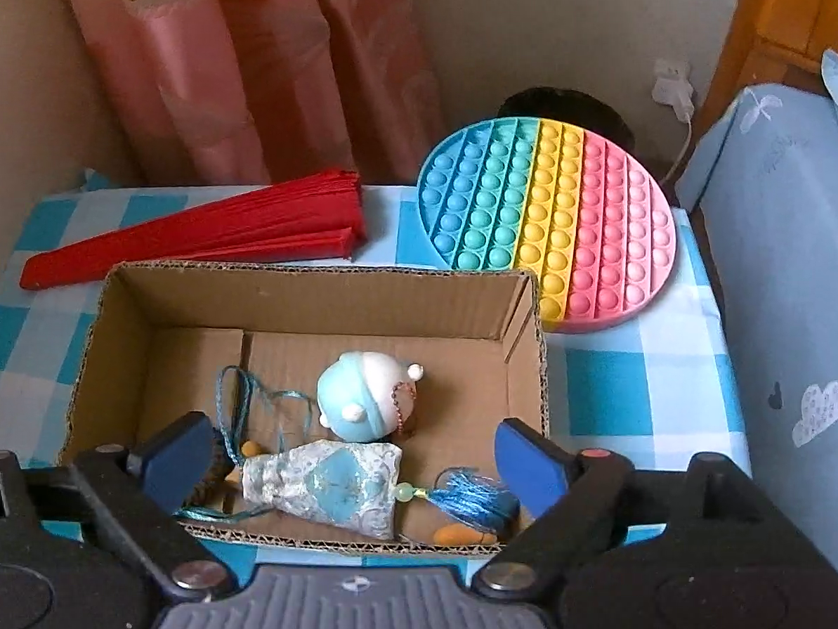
With x growing to the right, is centre_x minus the red fan's x less than zero?
no

In the picture, is moving to the rainbow pop-it disc from the centre a move away from or towards the right edge?
towards

Which direction, right or left, would the rainbow pop-it disc need to go to end up on the other side of the red fan as seen by the camera?
left

